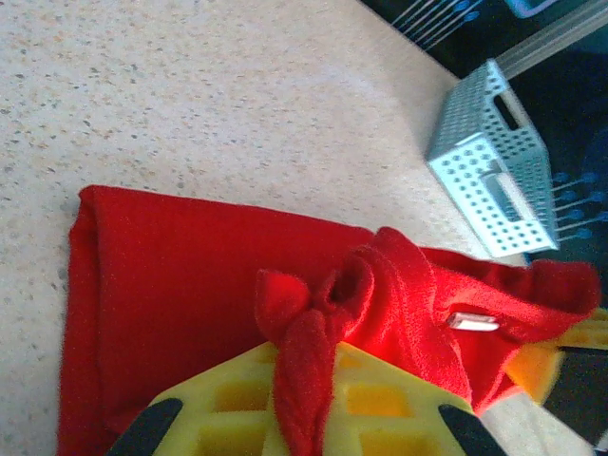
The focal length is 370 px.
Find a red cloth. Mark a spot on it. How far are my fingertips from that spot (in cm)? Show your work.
Where the fingertips would meet: at (308, 363), depth ~ 9.3 cm
Red cloth: at (165, 268), depth ~ 19.4 cm
Forward = object depth - fingertip depth = 19.4 - 9.3 = 10.1 cm
Right of the fingertips ~ -7.4 cm
Down from the fingertips ~ -1.3 cm
Total distance = sqrt(forward**2 + right**2 + down**2) = sqrt(10.1**2 + (-7.4)**2 + (-1.3)**2) = 12.6 cm
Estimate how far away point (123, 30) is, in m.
0.241
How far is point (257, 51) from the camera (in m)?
0.332
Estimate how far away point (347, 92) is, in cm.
41.9
